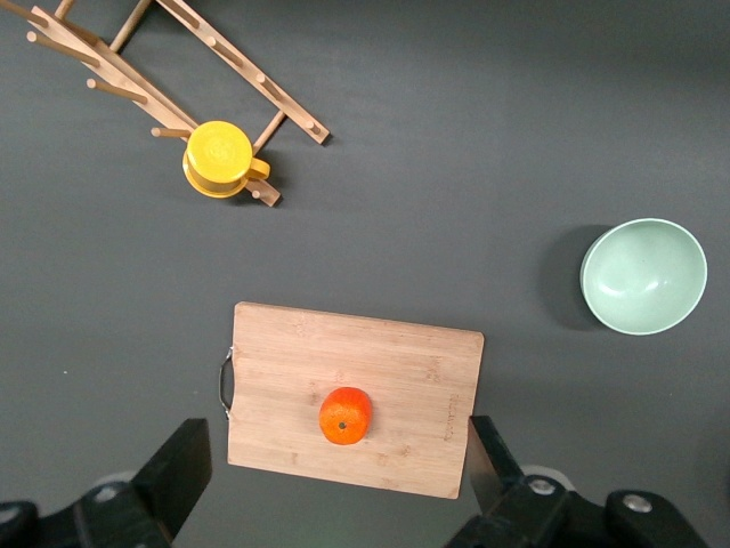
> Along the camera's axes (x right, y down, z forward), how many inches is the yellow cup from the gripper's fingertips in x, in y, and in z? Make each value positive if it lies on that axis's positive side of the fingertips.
(-5.8, -7.3, 11.9)
